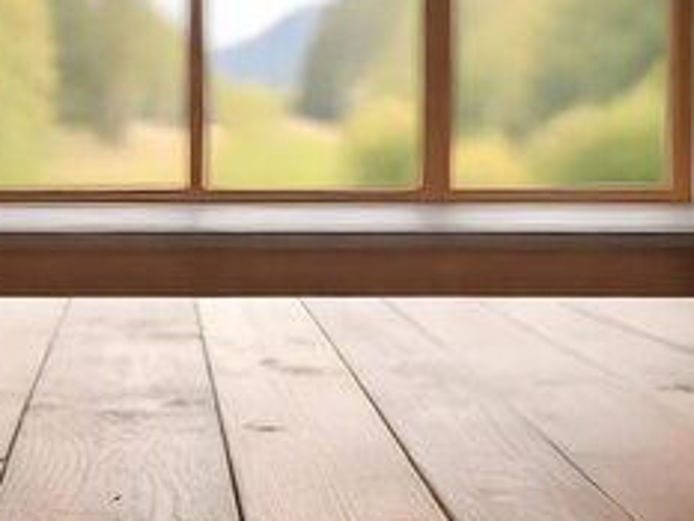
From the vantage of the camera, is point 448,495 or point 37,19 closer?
point 448,495

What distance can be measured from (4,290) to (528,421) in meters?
2.80

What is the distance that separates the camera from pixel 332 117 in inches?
199

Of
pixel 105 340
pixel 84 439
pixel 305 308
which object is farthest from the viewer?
pixel 305 308

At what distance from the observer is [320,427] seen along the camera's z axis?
4.80 ft

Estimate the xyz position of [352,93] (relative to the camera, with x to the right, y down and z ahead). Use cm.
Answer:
(1, -42, 505)

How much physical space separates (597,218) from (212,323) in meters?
2.44

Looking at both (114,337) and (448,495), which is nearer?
(448,495)

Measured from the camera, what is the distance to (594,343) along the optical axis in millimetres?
2016

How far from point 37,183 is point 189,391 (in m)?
3.43

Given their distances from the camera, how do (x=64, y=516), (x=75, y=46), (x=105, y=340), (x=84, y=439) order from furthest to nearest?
1. (x=75, y=46)
2. (x=105, y=340)
3. (x=84, y=439)
4. (x=64, y=516)

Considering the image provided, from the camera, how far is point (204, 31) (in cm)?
500

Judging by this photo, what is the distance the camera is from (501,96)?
5.05 m

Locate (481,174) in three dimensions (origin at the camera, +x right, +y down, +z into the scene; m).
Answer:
(0.33, -0.22, 5.09)

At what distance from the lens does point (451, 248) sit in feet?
13.7

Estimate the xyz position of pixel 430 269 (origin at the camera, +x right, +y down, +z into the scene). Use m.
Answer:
(0.17, 0.02, 4.17)

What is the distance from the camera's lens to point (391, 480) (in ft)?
4.07

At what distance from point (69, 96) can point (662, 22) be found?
149cm

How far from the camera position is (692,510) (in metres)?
1.15

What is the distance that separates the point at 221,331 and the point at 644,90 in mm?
3116

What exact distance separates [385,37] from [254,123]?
39cm

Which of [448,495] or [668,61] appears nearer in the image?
[448,495]

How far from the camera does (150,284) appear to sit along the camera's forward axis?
417 cm
